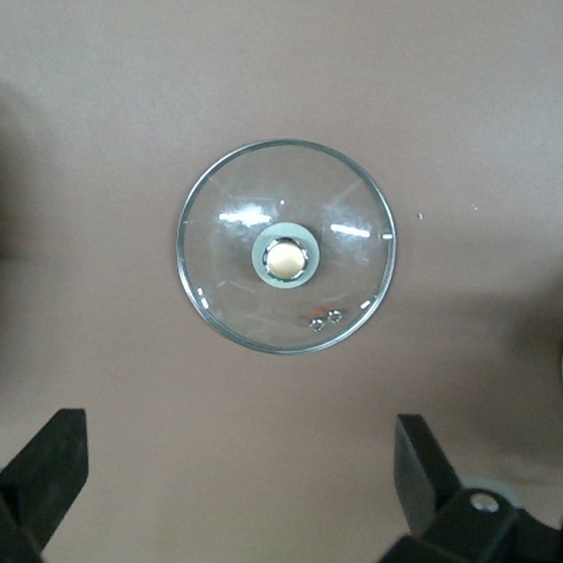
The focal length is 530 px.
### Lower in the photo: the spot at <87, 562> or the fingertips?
The spot at <87, 562>

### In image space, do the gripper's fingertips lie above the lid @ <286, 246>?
No

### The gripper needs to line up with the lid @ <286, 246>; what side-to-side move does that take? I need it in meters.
Right: 0.021 meters

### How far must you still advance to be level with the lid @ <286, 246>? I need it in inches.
14.2 inches

